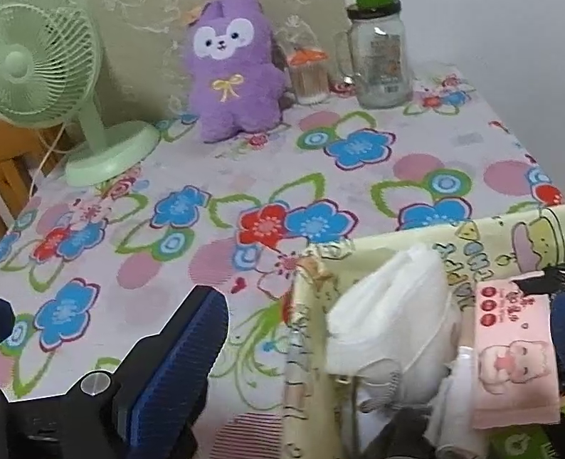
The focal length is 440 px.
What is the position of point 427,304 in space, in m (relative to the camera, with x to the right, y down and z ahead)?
(0.069, 0.038, 0.204)

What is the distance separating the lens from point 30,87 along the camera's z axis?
47.8 centimetres

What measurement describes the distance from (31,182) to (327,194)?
71.1 cm

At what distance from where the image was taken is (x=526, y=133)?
72.0 cm

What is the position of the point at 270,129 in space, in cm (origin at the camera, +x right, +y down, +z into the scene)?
(-1.8, -13.6, 59.6)

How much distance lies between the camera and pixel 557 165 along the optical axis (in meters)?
0.759

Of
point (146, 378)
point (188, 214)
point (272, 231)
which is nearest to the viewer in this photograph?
point (146, 378)

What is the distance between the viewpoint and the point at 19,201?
833mm

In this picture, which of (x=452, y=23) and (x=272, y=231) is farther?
(x=452, y=23)

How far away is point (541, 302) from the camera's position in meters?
0.194

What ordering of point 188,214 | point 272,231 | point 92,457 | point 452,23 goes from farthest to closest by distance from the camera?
1. point 452,23
2. point 188,214
3. point 272,231
4. point 92,457

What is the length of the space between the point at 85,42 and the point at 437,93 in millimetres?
482

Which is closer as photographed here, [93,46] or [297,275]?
[297,275]

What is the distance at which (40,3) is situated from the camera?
422 mm

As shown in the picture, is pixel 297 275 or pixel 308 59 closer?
pixel 297 275

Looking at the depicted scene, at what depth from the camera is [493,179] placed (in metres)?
0.391

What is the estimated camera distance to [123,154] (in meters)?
0.622

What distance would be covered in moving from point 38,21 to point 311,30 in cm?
41.6

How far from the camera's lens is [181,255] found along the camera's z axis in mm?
426

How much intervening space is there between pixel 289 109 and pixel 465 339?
0.493m

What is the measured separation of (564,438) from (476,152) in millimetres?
346

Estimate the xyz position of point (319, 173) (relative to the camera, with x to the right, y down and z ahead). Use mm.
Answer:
(41, -61, 478)

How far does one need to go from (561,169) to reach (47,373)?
92.6 centimetres
